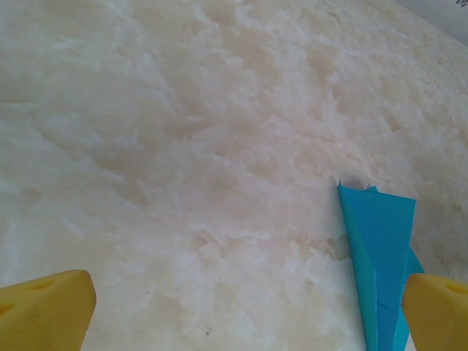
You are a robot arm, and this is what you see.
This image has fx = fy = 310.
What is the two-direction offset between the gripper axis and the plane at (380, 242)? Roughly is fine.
Right 0.12 metres, down 0.11 metres.

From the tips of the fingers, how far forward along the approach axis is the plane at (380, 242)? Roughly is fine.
About 0.16 metres.

